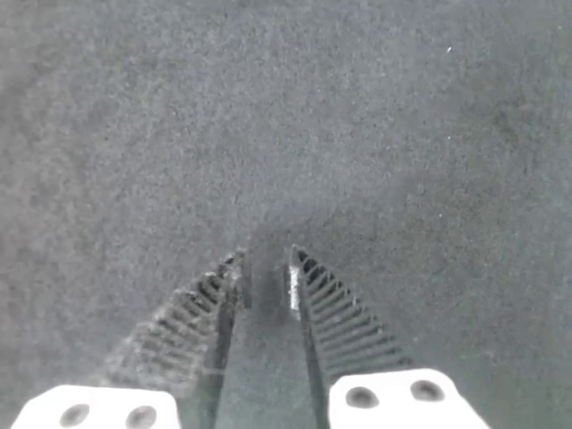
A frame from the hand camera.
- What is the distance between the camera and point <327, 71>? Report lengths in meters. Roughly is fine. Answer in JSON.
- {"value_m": 0.14}
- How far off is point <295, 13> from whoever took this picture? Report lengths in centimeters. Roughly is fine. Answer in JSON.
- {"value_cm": 14}
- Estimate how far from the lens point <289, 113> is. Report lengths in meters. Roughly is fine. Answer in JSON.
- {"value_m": 0.14}
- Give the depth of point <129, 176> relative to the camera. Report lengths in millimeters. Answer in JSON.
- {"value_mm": 134}
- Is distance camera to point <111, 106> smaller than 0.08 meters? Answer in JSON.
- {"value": false}
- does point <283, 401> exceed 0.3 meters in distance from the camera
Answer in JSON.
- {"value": false}
